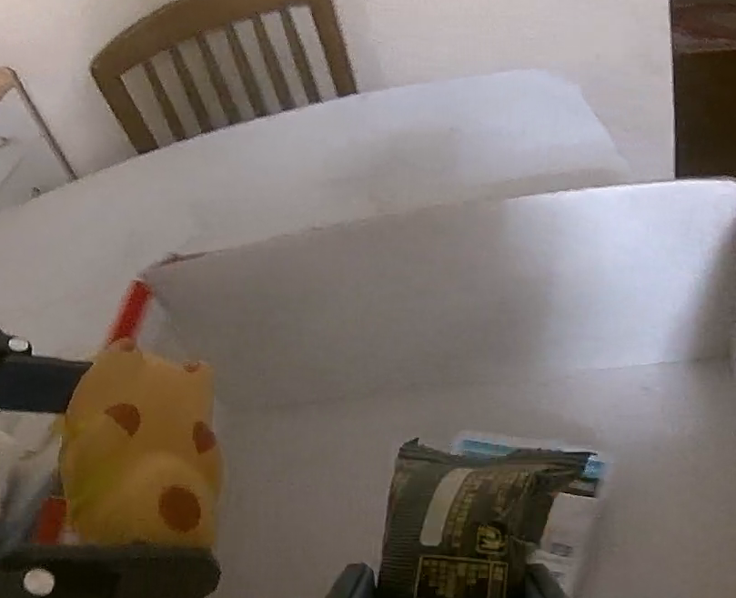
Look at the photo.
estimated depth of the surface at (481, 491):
13.5 cm
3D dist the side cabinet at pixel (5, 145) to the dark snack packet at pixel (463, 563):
138.4 cm
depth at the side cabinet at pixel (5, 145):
121.9 cm
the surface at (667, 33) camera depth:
117.5 cm
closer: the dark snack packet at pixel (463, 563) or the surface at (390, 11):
the dark snack packet at pixel (463, 563)
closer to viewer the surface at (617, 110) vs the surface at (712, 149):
the surface at (617, 110)
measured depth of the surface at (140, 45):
113.2 cm
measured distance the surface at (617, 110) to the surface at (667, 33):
20.2 cm
